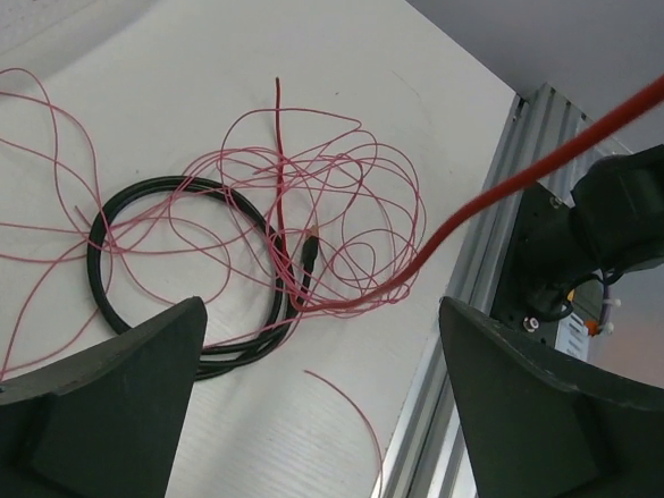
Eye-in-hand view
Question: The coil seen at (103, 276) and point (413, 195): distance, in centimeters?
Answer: 27.7 cm

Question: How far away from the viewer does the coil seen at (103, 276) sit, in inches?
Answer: 10.8 in

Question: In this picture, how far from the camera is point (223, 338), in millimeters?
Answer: 291 mm

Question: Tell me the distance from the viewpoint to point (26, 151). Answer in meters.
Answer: 0.285 m

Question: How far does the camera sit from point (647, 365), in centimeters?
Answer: 47.6 cm

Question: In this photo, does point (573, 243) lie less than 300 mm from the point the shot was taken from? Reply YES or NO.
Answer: NO

